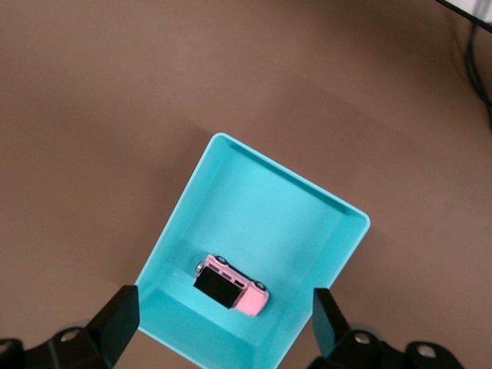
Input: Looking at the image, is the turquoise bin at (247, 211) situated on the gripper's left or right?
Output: right
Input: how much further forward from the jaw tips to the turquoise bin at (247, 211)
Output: 34.7 centimetres
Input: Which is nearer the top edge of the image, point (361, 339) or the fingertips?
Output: the fingertips
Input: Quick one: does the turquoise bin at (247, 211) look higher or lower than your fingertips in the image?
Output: higher
